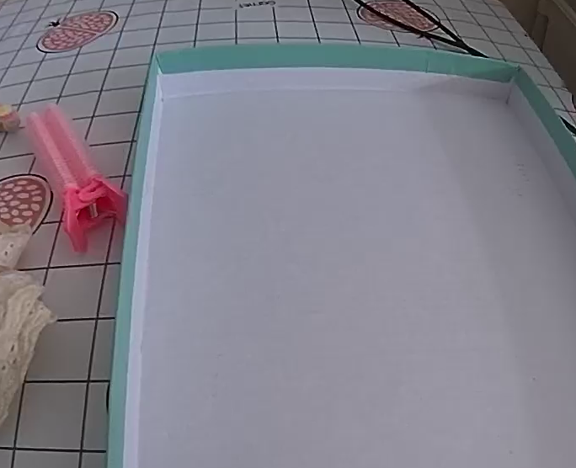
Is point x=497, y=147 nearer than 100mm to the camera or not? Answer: no
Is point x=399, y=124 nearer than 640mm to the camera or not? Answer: yes
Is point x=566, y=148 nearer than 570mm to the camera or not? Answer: yes
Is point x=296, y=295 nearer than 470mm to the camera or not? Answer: yes
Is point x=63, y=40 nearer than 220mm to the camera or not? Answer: no
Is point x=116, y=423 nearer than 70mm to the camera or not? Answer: no
